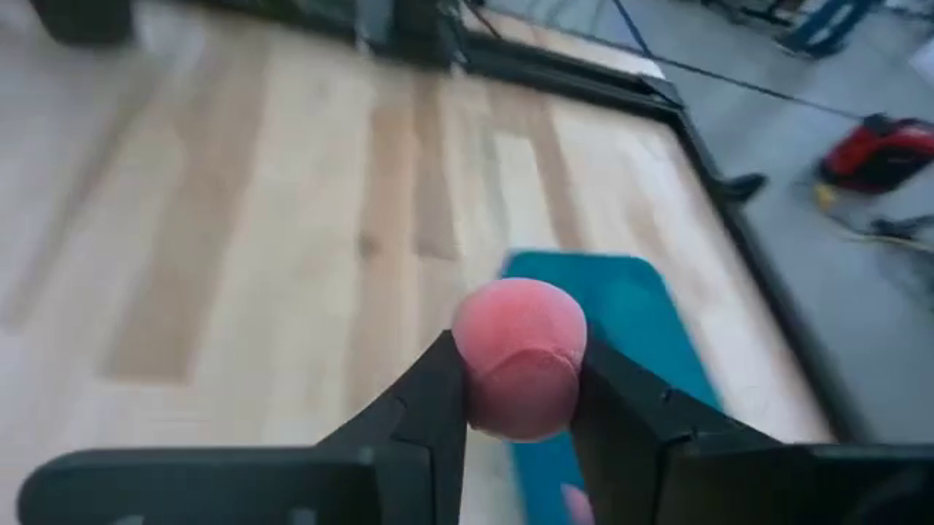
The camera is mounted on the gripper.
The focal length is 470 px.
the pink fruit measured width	23 millimetres
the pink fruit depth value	85 millimetres
